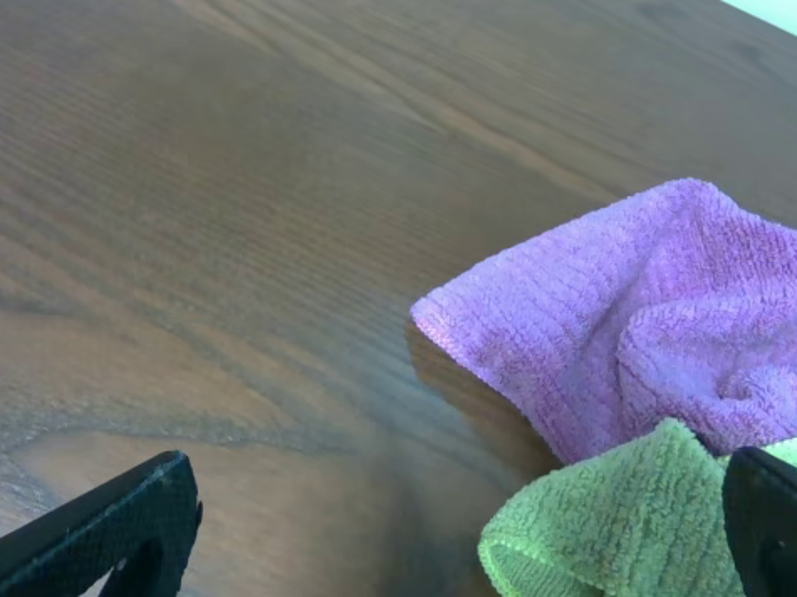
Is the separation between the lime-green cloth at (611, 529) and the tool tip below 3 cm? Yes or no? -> no
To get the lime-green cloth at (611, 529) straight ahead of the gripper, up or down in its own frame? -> down
